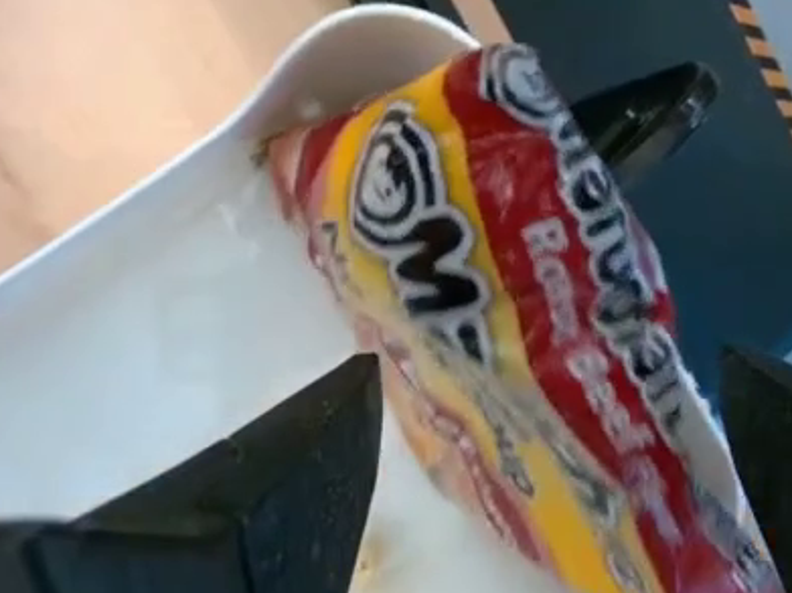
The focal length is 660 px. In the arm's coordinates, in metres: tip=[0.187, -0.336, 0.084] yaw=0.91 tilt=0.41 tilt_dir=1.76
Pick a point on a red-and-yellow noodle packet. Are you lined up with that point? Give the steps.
Red-and-yellow noodle packet: pixel (533, 318)
Where the gripper would land: (546, 388)
Gap right in the image ≈ -0.008 m
Gap up in the image ≈ 0.014 m
Image right, in the arm's axes = (cos(yaw), sin(yaw)) = (cos(0.91), sin(0.91)) = (0.614, 0.790)
Image up, in the arm's axes = (-sin(yaw), cos(yaw)) = (-0.790, 0.614)
Move = gap right × image right + gap up × image up = -0.008 × (0.614, 0.790) + 0.014 × (-0.790, 0.614) = (-0.016, 0.002) m
Target = tip + move = (0.187, -0.336) + (-0.016, 0.002) = (0.171, -0.334) m
Distance to move = √((-0.016)² + 0.002²) = 0.016 m
Lined up (within 0.02 m)? 0.016 < 0.02, so yes
